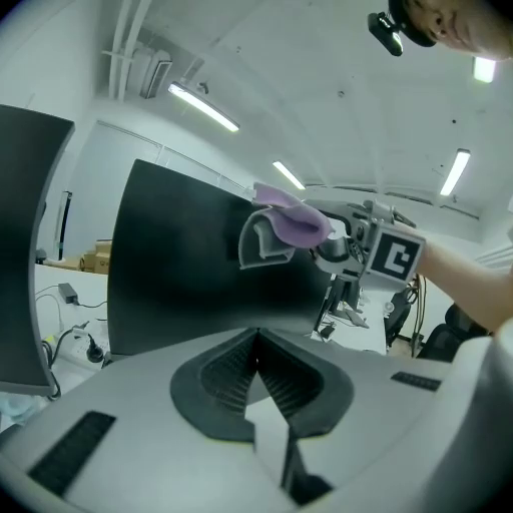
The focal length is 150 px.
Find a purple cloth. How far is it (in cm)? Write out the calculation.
Position in the image: (300, 224)
Edges: (276, 235), (298, 199)
Apparent span = sqrt((298 - 276)^2 + (235 - 199)^2) = 42 px
Actual span ≈ 5.6 cm
Depth = focal length * actual span / apparent span = 150 * 5.6 / 42 = 20.0 cm
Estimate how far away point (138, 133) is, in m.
1.648
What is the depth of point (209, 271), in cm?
24.7
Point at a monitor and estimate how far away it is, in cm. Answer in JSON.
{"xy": [177, 286], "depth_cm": 22.1}
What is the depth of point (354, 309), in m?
0.932
